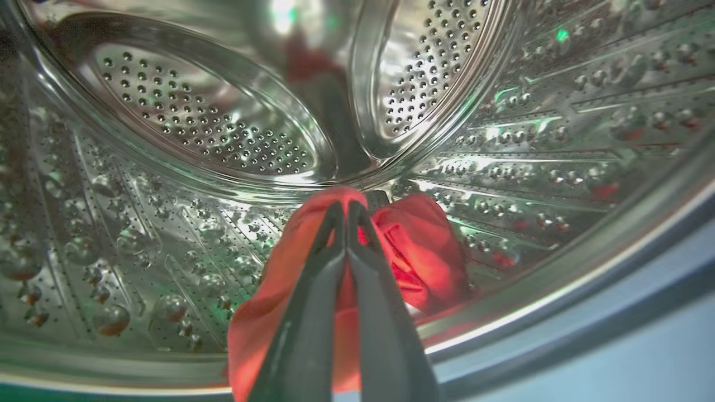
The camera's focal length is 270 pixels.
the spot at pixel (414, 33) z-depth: 33.5 centimeters
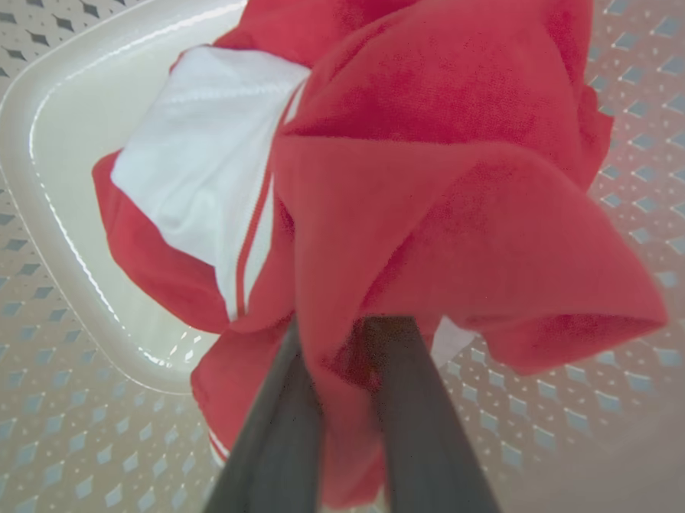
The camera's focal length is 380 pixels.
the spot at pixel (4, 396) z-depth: 14.3 centimeters
